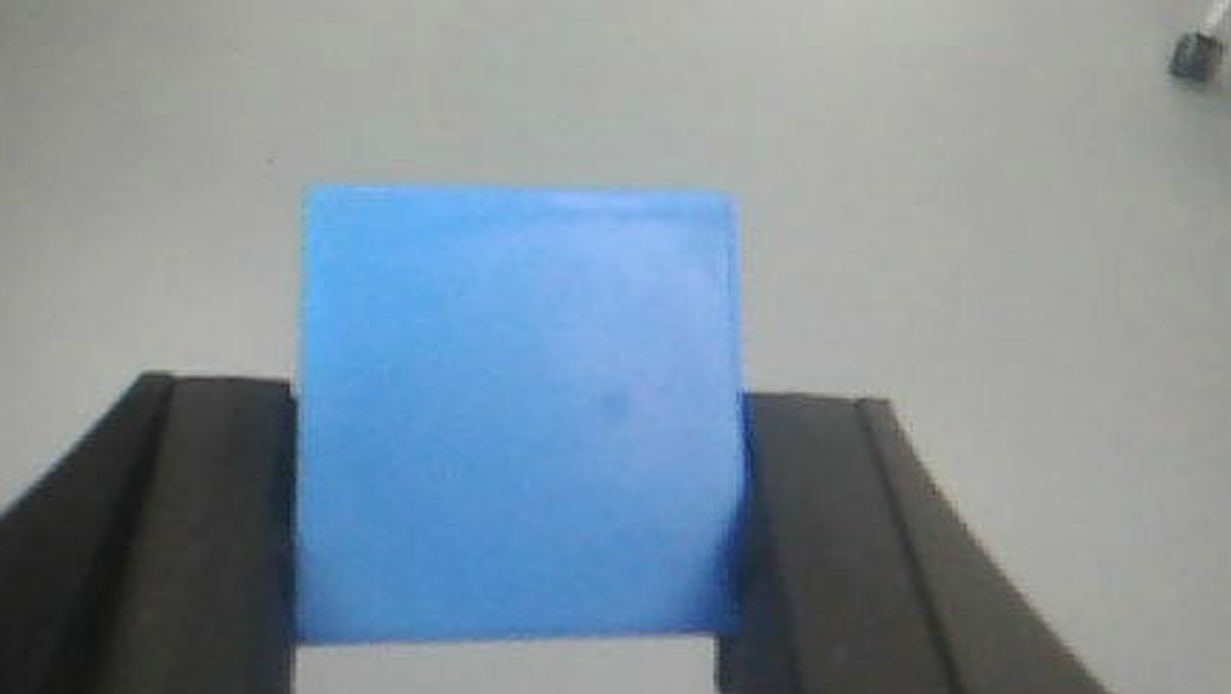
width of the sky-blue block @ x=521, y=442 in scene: 4 cm
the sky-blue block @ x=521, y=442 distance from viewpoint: 12 cm
